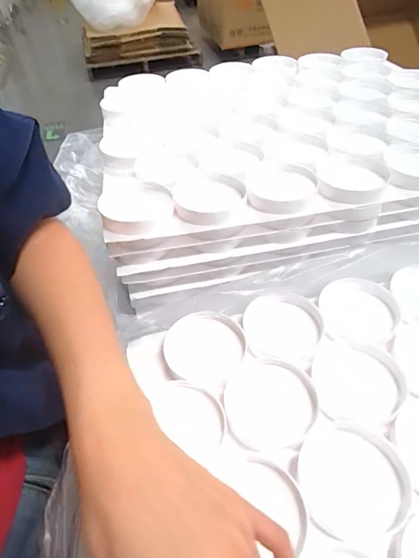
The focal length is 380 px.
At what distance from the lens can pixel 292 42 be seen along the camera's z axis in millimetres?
1105

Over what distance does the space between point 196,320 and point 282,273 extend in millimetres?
107

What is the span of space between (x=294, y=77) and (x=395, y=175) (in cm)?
32.7

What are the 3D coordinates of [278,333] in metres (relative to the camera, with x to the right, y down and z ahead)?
(0.069, 0.054, 0.377)

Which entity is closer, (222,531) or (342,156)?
(222,531)

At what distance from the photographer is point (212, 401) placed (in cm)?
32.5

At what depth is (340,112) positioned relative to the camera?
0.535m

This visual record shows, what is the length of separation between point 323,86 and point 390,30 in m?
1.048

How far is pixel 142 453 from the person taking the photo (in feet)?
0.667

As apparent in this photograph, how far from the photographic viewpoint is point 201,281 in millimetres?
432

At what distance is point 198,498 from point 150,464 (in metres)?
0.030

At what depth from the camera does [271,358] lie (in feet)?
1.130

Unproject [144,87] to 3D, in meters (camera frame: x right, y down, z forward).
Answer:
(-0.111, -0.328, 0.643)

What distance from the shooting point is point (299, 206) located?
39.0 cm

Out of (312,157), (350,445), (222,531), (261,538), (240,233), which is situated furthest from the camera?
(312,157)

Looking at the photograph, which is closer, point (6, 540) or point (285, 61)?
point (6, 540)

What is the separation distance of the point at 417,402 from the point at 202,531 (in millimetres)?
225

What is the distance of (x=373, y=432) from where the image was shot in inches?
11.60

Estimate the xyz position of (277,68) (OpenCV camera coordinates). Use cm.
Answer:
(12.0, -36.9, 66.2)

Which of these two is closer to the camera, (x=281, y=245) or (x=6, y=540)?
(x=6, y=540)

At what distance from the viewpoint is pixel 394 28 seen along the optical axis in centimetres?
134.8

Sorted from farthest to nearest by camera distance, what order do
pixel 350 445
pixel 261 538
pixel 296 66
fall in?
pixel 296 66 > pixel 350 445 > pixel 261 538

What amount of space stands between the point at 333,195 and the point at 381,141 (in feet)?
0.440
